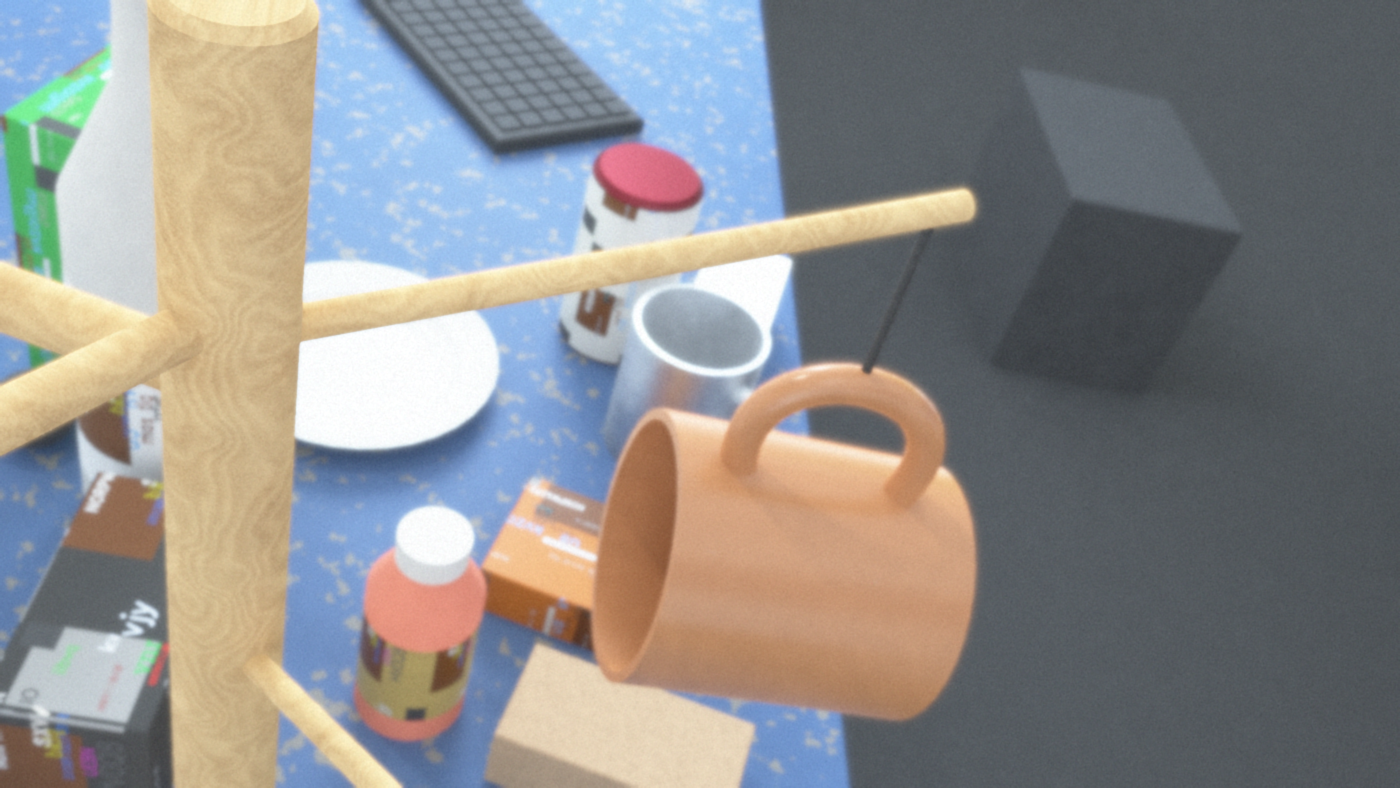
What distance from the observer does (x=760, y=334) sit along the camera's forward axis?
2.372 ft

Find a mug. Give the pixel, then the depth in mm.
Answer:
(786,555), 326 mm

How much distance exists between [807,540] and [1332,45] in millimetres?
4195

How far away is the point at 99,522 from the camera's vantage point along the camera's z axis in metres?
0.536

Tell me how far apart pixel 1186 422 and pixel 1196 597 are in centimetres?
43.1

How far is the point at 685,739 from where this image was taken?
57.4cm

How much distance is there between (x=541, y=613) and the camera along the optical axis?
633 mm

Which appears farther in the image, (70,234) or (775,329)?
(775,329)

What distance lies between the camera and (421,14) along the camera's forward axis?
1.039m

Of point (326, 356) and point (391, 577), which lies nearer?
point (391, 577)

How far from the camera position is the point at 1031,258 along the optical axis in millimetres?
2172

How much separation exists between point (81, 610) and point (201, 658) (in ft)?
0.884

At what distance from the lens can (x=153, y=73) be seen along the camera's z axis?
0.621ft

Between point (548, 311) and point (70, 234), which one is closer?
point (70, 234)

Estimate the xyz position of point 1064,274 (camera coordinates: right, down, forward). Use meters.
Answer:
(0.598, -0.196, 2.150)

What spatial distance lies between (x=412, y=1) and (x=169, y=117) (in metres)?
0.913

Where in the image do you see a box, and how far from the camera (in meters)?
[610, 734], 0.567 meters

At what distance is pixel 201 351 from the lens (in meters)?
0.217

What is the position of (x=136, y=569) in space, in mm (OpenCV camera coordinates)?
(-225, 70, 523)
